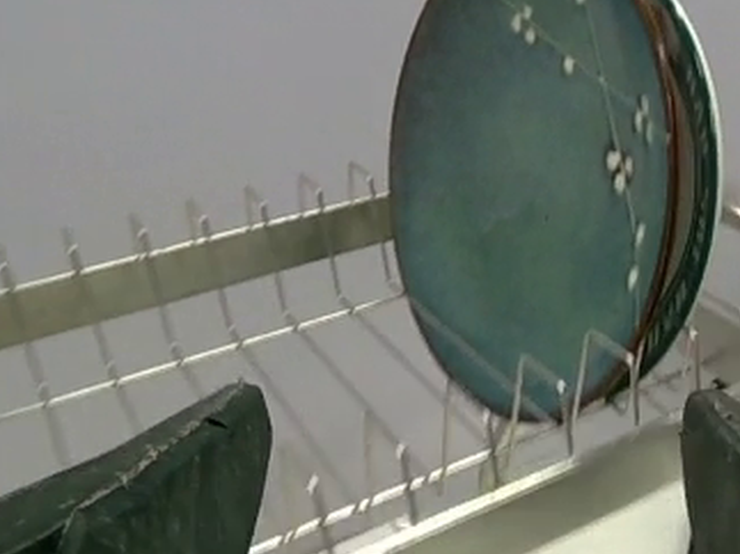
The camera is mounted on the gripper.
Prompt: How far ahead along the tool axis is the teal-centred plate at x=532, y=193 from the TCP?
a. 39.7 centimeters
b. 9.5 centimeters
c. 19.4 centimeters
Response: c

Prompt: State the lateral offset of the teal-centred plate at x=532, y=193 with respect to the gripper tips. Give it in centimeters.
Response: right: 1.6 centimeters

